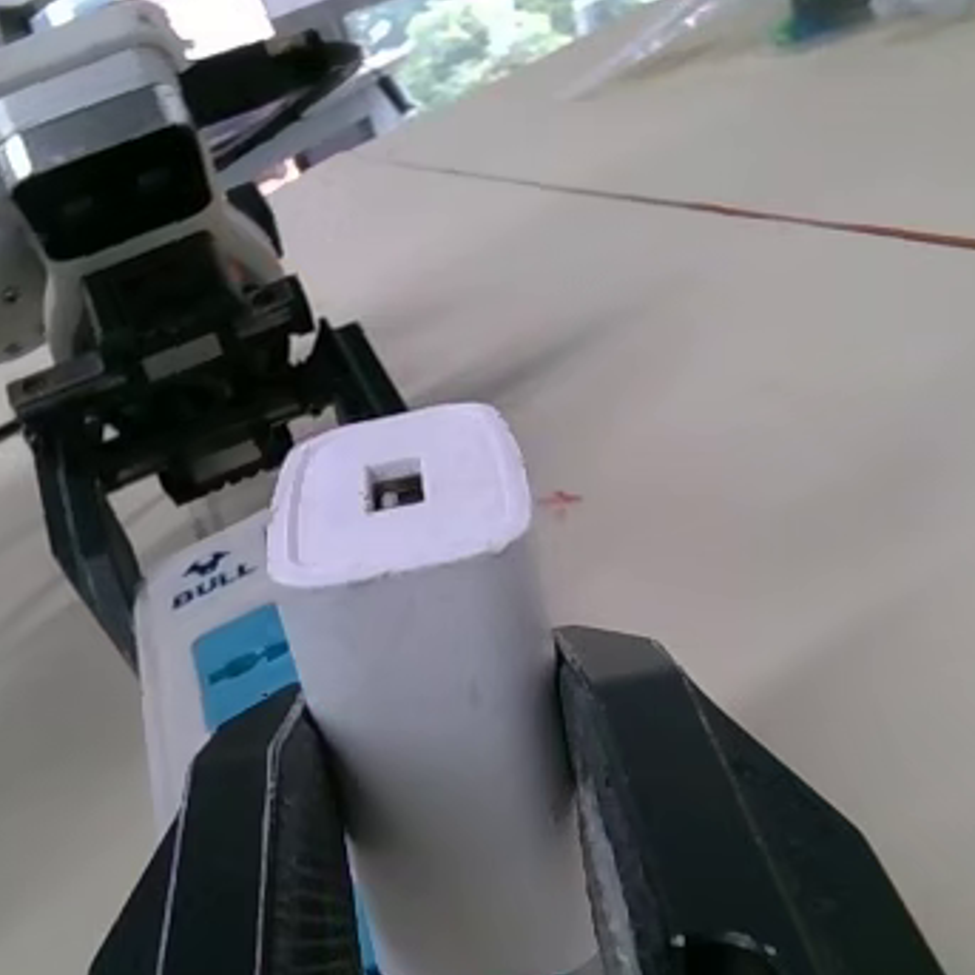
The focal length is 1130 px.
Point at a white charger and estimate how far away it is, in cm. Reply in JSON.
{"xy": [399, 515], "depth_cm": 9.1}
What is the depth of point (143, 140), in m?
0.215
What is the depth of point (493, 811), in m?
0.092
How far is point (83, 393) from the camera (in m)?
0.253
